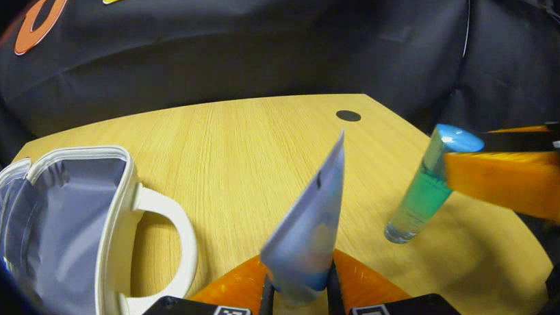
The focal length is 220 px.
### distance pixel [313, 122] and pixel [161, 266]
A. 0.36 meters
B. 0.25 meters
A

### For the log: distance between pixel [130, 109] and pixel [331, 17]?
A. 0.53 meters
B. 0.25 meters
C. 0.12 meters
A

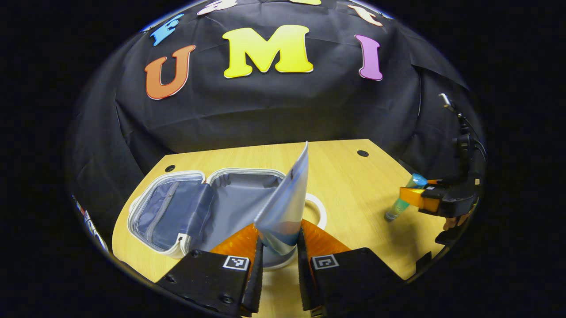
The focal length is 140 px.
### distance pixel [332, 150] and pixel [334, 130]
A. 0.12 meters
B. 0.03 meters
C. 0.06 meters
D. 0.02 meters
A

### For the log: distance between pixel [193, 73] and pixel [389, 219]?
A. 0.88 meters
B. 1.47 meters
A

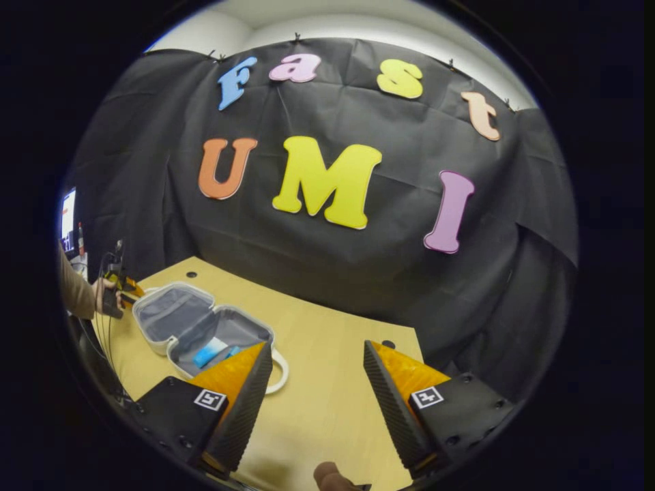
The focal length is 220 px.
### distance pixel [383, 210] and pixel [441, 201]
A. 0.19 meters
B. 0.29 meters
A

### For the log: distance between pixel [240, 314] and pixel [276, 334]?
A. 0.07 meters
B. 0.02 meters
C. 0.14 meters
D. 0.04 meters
C

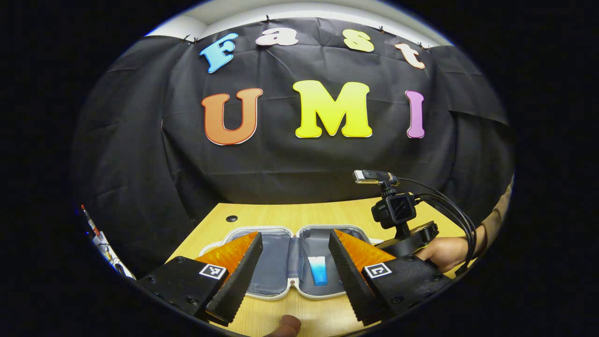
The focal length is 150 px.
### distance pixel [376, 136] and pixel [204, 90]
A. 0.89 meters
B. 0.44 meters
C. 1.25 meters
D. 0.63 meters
A

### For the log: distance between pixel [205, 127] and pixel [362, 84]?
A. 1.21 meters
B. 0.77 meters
B

